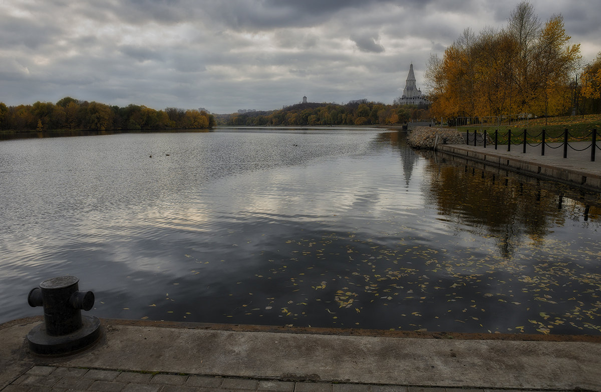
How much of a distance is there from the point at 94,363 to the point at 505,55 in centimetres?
5227

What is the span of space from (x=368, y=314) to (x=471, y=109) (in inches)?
2168

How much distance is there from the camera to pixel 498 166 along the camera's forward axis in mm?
22641

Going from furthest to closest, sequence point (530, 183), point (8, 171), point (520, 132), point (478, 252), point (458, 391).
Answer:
point (520, 132), point (8, 171), point (530, 183), point (478, 252), point (458, 391)

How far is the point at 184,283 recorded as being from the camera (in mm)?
6770

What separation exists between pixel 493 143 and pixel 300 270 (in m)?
33.0

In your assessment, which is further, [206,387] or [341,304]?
[341,304]

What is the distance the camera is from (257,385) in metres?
3.36

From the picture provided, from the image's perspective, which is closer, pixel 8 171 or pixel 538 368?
pixel 538 368

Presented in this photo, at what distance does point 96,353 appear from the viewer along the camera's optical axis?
4000mm

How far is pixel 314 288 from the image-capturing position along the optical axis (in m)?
6.35

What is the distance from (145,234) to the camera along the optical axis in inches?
395

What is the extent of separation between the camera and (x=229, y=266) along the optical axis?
7.54 meters

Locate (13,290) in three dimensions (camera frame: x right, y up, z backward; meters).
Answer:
(-4.97, -1.64, -6.78)

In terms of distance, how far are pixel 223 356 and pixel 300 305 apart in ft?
6.88

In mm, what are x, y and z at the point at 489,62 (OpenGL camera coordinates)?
(24883, 17534, -51594)

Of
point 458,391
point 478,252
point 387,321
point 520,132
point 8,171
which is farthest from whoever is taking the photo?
point 520,132

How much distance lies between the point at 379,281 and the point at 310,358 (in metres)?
3.09

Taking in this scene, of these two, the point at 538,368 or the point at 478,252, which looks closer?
the point at 538,368

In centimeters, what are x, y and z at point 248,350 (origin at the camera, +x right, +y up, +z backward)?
(-52, -154, -392)

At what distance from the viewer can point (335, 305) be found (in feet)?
18.9

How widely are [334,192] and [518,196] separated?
6551 millimetres

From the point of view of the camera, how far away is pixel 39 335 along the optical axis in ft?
13.6
